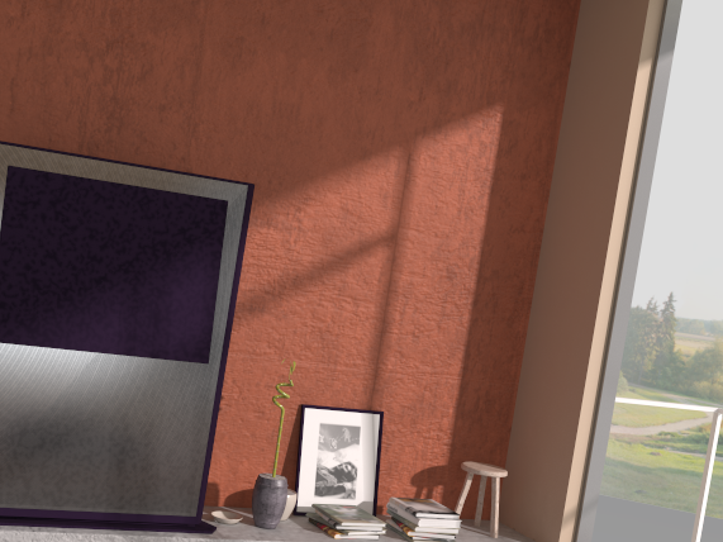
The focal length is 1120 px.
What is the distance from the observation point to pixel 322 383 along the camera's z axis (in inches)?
224

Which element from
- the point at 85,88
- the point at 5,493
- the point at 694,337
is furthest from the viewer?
the point at 694,337

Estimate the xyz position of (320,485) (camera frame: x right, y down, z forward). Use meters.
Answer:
(-0.21, 1.09, 5.64)

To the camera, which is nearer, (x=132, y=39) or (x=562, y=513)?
(x=132, y=39)

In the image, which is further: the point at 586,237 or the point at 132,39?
the point at 586,237

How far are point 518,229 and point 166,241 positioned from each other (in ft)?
6.86

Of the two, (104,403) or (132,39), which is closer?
(104,403)

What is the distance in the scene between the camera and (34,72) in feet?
16.4

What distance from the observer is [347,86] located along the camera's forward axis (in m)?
5.63

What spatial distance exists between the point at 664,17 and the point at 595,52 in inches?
16.8

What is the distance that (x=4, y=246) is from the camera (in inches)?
180

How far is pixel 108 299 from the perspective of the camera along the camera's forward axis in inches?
188

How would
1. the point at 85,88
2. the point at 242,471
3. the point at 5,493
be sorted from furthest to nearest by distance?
1. the point at 242,471
2. the point at 85,88
3. the point at 5,493

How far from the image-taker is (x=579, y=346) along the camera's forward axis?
18.8 ft

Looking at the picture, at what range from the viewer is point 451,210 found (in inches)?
233

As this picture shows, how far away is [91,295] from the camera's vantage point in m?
4.74

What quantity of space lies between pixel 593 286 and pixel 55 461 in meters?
2.77

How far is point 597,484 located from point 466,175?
1.72m

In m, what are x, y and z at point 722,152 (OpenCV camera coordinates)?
(6.80, -2.22, 21.76)

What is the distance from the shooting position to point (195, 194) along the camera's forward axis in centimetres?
493

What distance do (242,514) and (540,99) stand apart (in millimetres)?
2687

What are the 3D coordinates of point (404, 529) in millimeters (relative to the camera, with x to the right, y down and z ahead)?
(209, 1259, 5422)

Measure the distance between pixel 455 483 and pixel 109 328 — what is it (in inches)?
88.1
